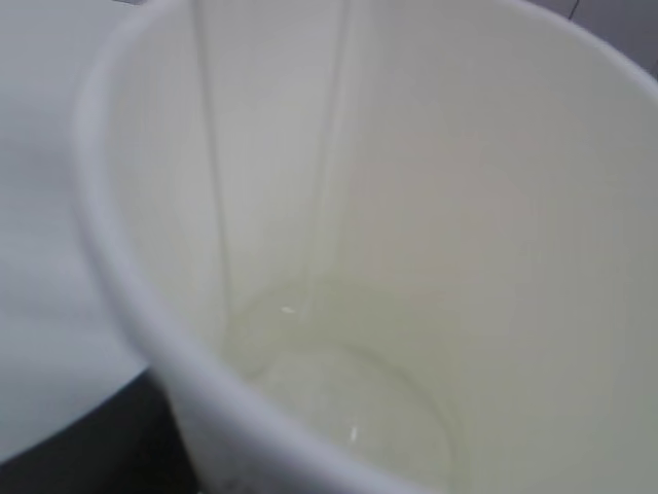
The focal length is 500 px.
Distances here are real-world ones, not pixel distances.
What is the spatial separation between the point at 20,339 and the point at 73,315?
0.02m

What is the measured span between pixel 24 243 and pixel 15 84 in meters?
0.14

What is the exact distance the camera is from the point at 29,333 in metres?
0.19

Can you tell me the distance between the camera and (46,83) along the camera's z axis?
31.1cm

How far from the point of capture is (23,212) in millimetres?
233

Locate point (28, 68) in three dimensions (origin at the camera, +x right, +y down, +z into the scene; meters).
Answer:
(-0.188, -0.101, 0.319)

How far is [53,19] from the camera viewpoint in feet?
1.22

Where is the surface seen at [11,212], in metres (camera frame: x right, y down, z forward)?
(-0.144, -0.008, 0.232)

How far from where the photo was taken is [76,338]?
0.629 ft

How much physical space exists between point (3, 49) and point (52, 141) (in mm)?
111

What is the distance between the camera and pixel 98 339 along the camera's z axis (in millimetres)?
193

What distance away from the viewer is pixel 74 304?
0.663 feet

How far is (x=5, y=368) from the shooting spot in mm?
179

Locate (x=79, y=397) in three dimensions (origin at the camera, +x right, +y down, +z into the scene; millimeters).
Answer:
(-86, 58, 176)

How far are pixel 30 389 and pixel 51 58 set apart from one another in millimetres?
242

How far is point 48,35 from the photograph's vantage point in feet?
1.16
